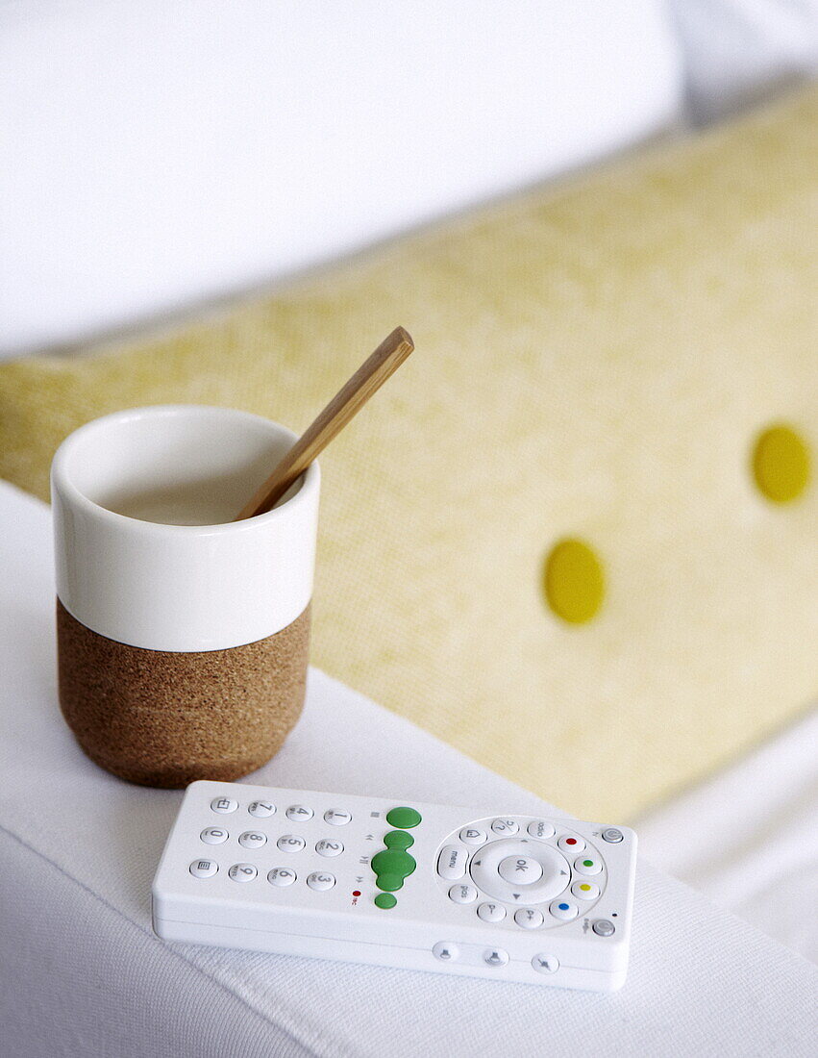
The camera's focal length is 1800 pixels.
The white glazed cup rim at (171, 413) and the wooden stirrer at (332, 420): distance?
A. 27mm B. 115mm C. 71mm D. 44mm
C. 71mm
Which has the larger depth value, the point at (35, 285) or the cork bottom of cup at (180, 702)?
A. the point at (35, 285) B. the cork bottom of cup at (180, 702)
A. the point at (35, 285)
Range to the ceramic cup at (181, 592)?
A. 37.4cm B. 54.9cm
B. 54.9cm
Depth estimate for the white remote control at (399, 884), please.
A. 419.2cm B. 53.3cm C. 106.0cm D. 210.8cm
B. 53.3cm
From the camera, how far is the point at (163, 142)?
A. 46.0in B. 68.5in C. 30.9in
C. 30.9in
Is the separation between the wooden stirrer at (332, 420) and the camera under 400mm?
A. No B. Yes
A. No
